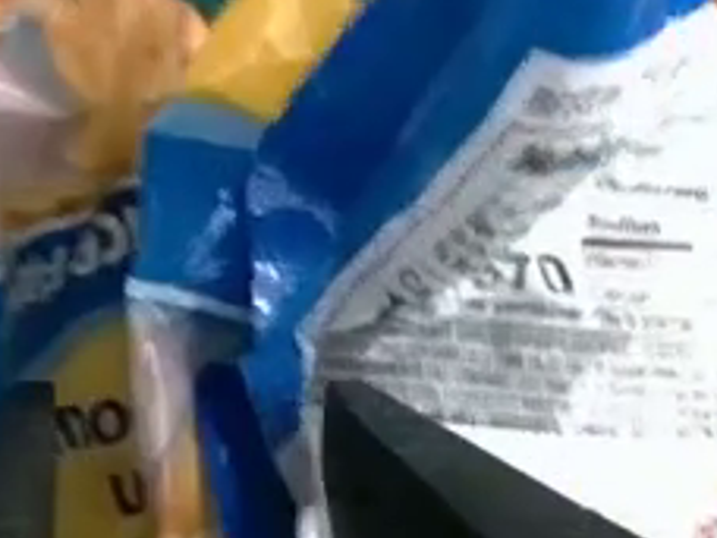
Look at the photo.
1. Depth of the spot at pixel 344,309 from the viewer?
102 mm.
2. Can you tell how far the crinkly blue-and-yellow noodle packets at 501,237 is from the camera?
105 mm.
3. What's the distance to the spot at pixel 548,168 from the camera position?
102 mm.
4. How far is the spot at pixel 548,168 to the crinkly blue-and-yellow noodle packets at 501,237?
8 mm.
